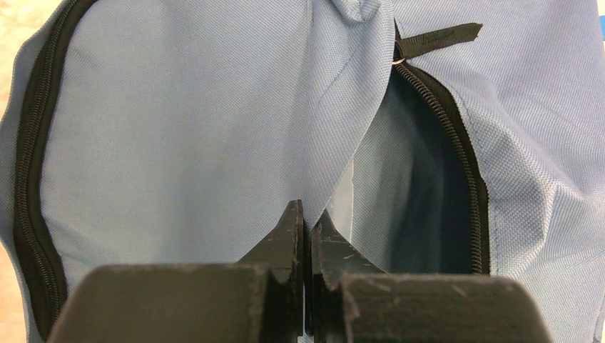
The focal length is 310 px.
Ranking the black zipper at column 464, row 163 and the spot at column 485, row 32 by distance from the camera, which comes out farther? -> The spot at column 485, row 32
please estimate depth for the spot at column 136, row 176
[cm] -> 20.8 centimeters
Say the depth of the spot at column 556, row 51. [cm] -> 19.9 centimeters
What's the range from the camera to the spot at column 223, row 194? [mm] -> 197 millimeters
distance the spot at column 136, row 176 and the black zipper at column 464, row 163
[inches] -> 8.2 inches
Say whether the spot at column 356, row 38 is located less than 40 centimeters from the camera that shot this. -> Yep
